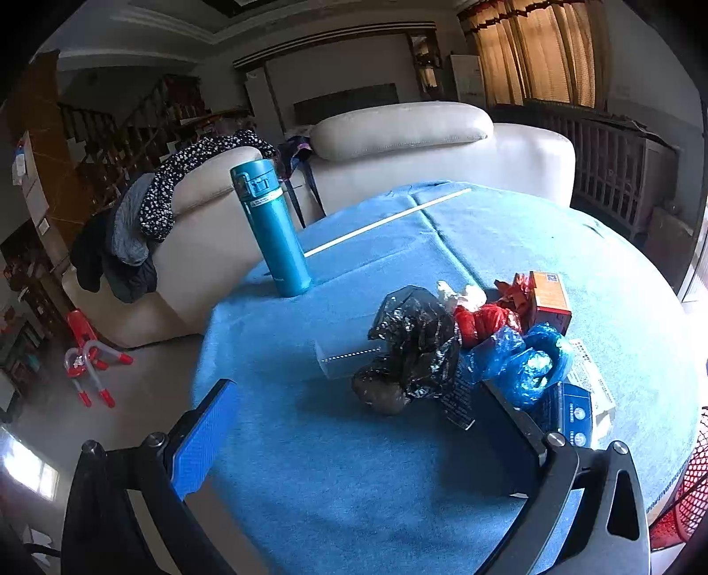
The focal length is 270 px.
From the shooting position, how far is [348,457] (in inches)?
8.85

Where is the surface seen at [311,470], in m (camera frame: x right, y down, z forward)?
(-0.040, 0.157, 0.219)

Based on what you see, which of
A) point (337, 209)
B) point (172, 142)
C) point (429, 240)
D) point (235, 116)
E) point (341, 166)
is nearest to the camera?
point (429, 240)

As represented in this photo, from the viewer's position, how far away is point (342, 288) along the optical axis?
1.407ft

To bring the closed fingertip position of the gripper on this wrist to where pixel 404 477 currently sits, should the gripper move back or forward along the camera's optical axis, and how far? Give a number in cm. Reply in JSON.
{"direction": "forward", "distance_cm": 6.9}

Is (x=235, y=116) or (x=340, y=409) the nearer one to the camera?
(x=340, y=409)

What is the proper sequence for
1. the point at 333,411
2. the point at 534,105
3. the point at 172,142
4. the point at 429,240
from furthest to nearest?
the point at 172,142
the point at 534,105
the point at 429,240
the point at 333,411

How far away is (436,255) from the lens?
1.457 feet

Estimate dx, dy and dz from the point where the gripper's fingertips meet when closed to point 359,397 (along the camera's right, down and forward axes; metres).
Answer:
(0.006, 0.055, 0.119)

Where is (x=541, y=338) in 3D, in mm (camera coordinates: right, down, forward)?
(171, 31, 202)

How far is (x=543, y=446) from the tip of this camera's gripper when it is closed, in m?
0.09

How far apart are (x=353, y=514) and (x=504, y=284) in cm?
32.9

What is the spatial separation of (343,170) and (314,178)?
8.4cm

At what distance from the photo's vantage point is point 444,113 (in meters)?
0.57

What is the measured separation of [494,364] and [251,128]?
447.3cm

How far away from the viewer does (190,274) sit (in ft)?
2.92

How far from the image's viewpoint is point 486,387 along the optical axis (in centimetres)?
9.9

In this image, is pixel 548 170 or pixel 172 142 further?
pixel 172 142

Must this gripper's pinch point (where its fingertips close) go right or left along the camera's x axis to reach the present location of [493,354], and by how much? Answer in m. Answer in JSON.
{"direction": "right", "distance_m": 0.109}

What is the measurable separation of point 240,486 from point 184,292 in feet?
3.18

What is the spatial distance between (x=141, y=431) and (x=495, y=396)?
1.55m

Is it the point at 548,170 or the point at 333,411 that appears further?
the point at 548,170

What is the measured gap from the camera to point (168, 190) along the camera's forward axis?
638 mm

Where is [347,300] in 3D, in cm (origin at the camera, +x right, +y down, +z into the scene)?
(-0.9, -0.4, 40.2)

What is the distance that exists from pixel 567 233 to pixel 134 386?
6.691 feet

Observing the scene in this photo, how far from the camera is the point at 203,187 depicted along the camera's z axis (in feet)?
2.22

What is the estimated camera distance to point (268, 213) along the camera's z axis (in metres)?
0.35
